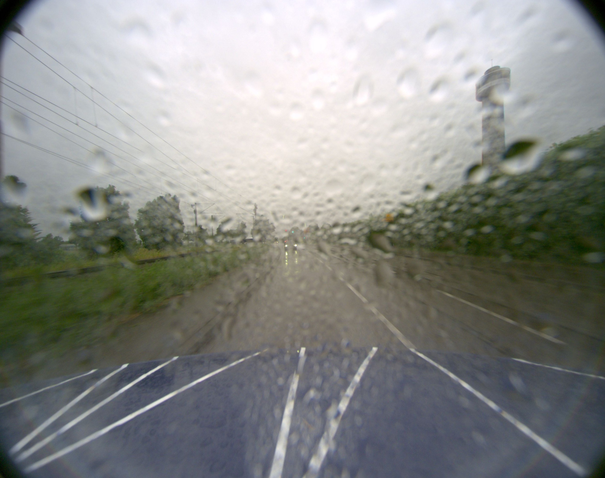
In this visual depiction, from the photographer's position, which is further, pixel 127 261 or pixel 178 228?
pixel 178 228

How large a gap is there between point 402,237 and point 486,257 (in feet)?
30.9

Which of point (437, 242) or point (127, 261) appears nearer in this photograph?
point (437, 242)

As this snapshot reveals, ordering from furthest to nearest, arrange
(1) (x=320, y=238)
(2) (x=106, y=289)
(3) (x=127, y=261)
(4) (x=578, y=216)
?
1. (1) (x=320, y=238)
2. (3) (x=127, y=261)
3. (4) (x=578, y=216)
4. (2) (x=106, y=289)

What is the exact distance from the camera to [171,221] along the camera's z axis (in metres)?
32.5

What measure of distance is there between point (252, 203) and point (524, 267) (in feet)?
90.7

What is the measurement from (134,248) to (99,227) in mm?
3433

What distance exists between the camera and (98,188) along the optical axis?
23.0 meters

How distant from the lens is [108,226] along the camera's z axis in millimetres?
21405

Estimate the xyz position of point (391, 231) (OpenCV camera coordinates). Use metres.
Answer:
(9.22, -1.03, 22.34)

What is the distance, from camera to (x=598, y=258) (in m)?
6.56

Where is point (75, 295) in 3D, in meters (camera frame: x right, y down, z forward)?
(-4.48, 1.07, 4.17)

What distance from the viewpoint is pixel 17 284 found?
333 inches

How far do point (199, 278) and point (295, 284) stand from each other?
323 centimetres

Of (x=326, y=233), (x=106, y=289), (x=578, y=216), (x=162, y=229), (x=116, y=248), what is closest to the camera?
(x=106, y=289)

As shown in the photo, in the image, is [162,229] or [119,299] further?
[162,229]

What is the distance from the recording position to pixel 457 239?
12882mm

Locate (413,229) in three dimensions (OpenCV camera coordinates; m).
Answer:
(9.36, -1.03, 18.19)

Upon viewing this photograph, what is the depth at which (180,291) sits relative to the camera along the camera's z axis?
19.6ft

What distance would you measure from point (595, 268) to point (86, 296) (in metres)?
13.4

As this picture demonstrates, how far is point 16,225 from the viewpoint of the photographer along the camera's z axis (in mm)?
13514

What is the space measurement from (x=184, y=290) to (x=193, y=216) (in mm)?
29126

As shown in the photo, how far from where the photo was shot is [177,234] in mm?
33017
